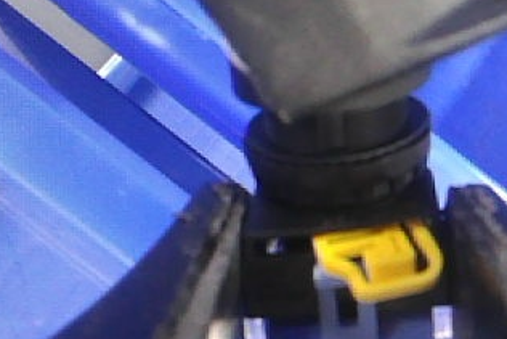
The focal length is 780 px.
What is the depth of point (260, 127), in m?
0.112
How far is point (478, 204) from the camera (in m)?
0.106
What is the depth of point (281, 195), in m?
0.109
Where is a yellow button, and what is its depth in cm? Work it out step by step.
Location: (374, 259)
Endpoints: (326, 270), (442, 256)
Size in pixels = √((442 - 326)² + (270 - 256)²) = 117 px
Physical size ≈ 1.5 cm
Distance = focal length · physical size / size in pixels = 780 · 1.5 / 117 = 10.0 cm
